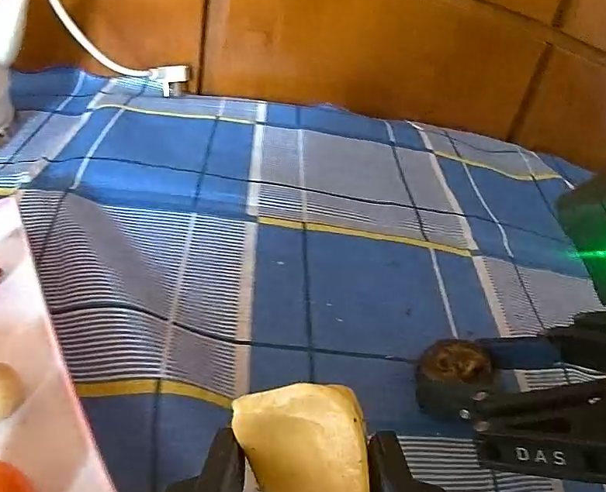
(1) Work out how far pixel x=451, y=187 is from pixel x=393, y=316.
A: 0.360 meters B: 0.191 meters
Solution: B
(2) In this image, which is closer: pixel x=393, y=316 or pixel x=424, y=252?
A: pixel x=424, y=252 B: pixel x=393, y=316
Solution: B
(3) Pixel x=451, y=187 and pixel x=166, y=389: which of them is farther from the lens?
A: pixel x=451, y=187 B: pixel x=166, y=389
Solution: A
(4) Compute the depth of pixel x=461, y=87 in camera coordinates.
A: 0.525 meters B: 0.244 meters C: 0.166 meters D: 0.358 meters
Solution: A
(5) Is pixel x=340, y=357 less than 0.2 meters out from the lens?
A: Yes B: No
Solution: B
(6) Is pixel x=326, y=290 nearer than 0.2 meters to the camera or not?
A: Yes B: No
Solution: B
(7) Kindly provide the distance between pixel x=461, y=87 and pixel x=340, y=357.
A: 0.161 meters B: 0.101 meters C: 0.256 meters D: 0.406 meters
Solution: D
